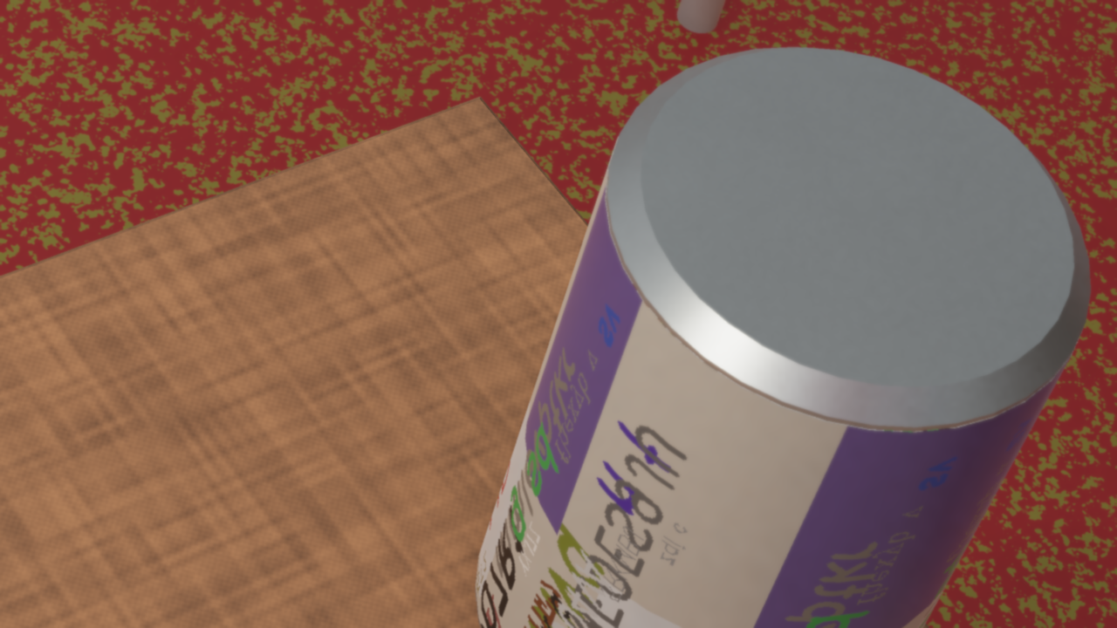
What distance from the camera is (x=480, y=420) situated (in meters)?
0.54

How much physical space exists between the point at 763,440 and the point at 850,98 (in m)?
0.06

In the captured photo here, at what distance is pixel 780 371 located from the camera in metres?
0.41

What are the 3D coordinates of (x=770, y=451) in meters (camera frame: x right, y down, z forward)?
(0.030, 0.020, 0.423)

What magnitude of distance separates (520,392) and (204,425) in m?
0.06

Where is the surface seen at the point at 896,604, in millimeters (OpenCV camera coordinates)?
(52, 45, 459)

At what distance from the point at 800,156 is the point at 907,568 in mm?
65

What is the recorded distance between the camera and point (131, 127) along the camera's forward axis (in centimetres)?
183.8

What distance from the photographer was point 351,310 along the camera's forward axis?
549 mm

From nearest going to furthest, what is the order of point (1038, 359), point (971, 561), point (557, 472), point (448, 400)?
point (1038, 359), point (557, 472), point (448, 400), point (971, 561)

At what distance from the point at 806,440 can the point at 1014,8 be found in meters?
1.71

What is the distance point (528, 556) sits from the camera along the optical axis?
478 mm

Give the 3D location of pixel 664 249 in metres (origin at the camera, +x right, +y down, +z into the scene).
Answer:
(0.015, -0.009, 0.423)

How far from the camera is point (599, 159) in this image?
190.6 centimetres

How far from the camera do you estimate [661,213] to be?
42.8 centimetres

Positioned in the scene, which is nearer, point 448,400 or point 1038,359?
point 1038,359

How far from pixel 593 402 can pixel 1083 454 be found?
1425mm

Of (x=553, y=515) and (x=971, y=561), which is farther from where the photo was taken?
(x=971, y=561)

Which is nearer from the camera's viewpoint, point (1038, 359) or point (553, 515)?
point (1038, 359)

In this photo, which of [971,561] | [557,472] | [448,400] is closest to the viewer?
[557,472]

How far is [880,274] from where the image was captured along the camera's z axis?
429 millimetres

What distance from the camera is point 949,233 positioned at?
0.44 m

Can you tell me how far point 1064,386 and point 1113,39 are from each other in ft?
1.09
